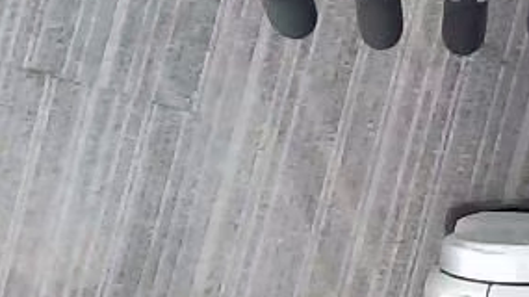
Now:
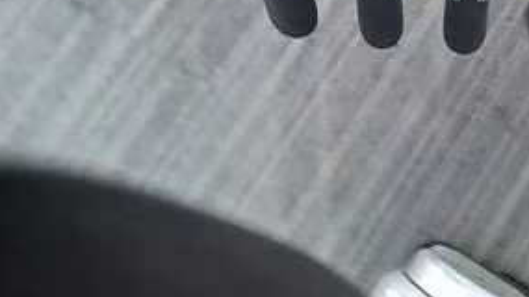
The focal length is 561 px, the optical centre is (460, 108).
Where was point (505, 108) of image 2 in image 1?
[496, 44]
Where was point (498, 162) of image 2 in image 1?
[502, 102]
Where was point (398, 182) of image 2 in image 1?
[408, 152]
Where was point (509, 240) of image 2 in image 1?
out of view
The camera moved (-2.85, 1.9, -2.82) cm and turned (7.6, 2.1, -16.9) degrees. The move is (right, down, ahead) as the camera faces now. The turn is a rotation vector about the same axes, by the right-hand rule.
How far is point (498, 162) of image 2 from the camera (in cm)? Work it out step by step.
Same point in image 1: (502, 102)
Lens distortion: small
Corrected for the turn = (502, 102) rotated by (-7.6, -2.1, 16.9) degrees = (471, 185)
Disparity in x = 471 - 498 = -27 px
Pixels from centre = 471 - 460 = 11 px
Depth = (focal length · move right - pixels from centre · move ahead) / disparity = (561 · (-2.85) - 11 · (-2.82)) / (-27) = (-1598.85 - (-31.02)) / (-27) = -1567.83 / (-27) = 58.1 cm
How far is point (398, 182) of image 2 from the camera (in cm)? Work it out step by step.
Same point in image 1: (408, 152)
Lens distortion: small
Corrected for the turn = (408, 152) rotated by (-7.6, -2.1, 16.9) degrees = (364, 207)
Disparity in x = 364 - 398 = -34 px
Pixels from centre = 364 - 460 = -96 px
Depth = (focal length · move right - pixels from centre · move ahead) / disparity = (561 · (-2.85) - (-96) · (-2.82)) / (-34) = (-1598.85 - 270.72) / (-34) = -1869.57 / (-34) = 55.0 cm
